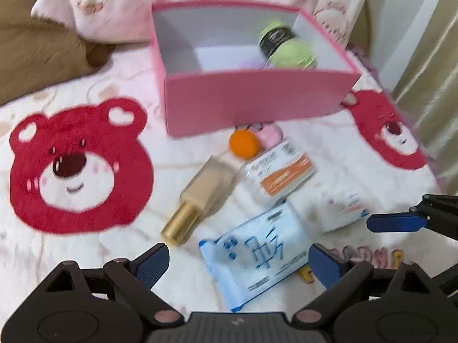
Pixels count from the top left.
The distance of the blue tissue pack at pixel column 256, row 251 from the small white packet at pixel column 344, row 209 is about 13.0 centimetres.
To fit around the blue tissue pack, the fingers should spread 7.7 centimetres.
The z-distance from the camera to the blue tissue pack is 25.3 centimetres.
